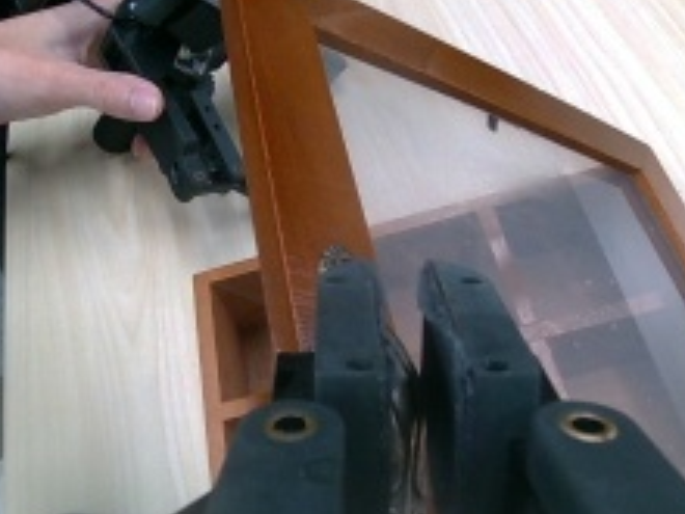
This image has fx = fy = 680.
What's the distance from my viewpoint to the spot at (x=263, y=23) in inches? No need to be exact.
7 inches
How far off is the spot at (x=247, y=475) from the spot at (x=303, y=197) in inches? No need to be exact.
4 inches
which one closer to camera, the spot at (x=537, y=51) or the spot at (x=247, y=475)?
the spot at (x=247, y=475)
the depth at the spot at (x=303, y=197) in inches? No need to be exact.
6 inches
